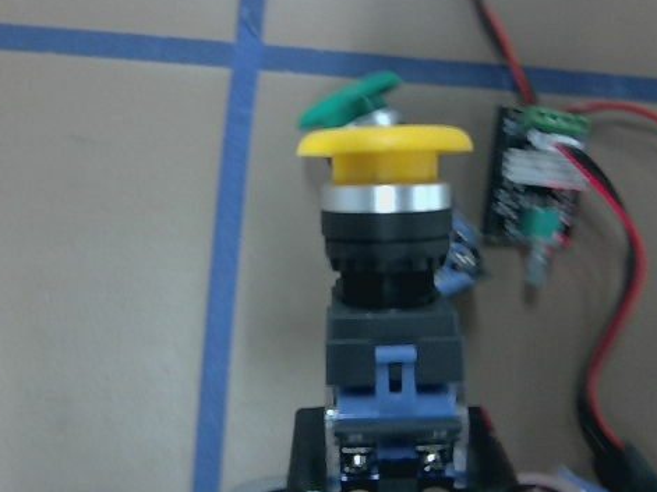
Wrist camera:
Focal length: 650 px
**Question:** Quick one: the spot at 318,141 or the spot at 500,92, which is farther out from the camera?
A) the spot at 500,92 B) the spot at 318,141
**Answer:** A)

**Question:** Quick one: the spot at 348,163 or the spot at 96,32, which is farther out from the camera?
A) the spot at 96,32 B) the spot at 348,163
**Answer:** A)

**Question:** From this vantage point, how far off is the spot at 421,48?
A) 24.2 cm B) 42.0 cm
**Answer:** A)

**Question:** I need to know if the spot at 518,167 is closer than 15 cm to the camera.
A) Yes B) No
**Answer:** B)

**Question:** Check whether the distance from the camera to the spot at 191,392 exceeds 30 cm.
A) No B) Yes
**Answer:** A)

